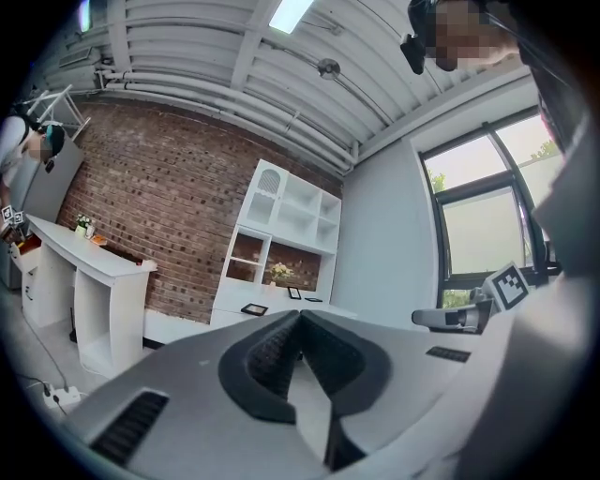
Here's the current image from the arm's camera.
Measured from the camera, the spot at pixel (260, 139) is 1.54 meters away.
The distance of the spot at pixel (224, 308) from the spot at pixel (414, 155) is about 2.09 meters.
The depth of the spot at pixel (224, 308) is 0.58 meters.
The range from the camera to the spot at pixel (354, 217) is 1.74 meters.
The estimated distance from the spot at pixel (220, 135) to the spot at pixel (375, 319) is 2.52 meters.
